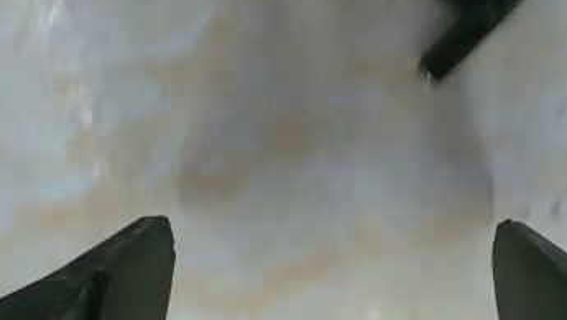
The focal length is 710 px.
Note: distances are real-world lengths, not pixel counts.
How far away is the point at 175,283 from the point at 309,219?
38 millimetres

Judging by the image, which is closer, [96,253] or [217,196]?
[96,253]

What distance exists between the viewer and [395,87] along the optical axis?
0.14 meters

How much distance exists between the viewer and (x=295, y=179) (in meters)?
0.15

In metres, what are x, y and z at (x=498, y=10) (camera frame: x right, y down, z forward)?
(0.039, -0.027, 0.125)

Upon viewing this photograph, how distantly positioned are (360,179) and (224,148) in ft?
0.10

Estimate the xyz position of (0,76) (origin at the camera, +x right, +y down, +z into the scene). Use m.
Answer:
(-0.058, -0.017, 0.150)

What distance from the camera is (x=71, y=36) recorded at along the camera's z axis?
0.14 m

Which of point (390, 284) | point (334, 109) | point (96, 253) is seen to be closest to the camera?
point (96, 253)

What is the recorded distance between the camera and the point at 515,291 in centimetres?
12.7

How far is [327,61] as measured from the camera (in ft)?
0.46

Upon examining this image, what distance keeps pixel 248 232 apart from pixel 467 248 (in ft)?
0.16

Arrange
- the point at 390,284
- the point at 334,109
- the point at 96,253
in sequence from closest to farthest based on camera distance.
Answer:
the point at 96,253, the point at 334,109, the point at 390,284

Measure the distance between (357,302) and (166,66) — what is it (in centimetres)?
7.2

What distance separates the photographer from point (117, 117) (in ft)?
0.50

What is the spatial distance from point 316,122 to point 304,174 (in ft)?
0.04

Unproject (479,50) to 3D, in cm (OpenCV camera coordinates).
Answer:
(3.8, -2.1, 13.6)

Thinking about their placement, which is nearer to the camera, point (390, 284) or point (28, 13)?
point (28, 13)

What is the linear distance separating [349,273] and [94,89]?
0.07 m

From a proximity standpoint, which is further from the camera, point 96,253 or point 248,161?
point 248,161

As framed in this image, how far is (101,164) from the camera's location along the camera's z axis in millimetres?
158

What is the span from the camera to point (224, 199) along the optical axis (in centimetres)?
16.0

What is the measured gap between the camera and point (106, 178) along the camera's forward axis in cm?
16.0
